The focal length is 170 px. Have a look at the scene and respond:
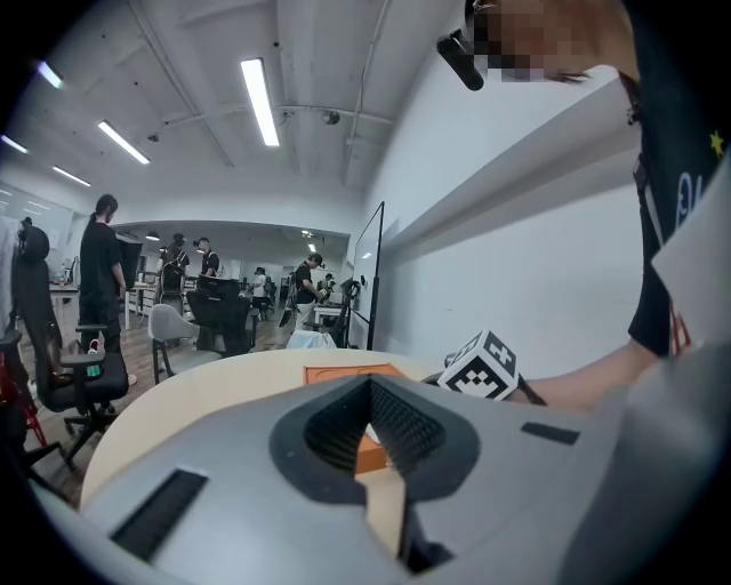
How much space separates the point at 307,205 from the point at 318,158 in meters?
0.884

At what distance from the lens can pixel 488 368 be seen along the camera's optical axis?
0.494 feet

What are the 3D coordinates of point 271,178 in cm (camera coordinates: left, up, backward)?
(188.4, 224.2, -279.4)

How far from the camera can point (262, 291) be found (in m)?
4.176

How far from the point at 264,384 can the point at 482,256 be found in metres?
0.922

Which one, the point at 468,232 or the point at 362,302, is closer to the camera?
the point at 468,232

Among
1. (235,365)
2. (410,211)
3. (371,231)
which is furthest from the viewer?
(371,231)

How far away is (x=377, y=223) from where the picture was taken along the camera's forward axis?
129.7 centimetres

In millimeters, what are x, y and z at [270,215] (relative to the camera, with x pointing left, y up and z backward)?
(1818, 1448, -2849)

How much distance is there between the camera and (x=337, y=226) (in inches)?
124.96

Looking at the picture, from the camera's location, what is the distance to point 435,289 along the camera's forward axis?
38.42 inches

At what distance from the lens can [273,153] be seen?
245.0 cm

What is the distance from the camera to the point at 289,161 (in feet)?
8.791

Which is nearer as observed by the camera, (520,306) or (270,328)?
(520,306)

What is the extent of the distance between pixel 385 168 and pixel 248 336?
2.442m

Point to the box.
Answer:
(348, 375)

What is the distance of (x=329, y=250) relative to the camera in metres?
5.059

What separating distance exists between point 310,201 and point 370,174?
1.251 meters
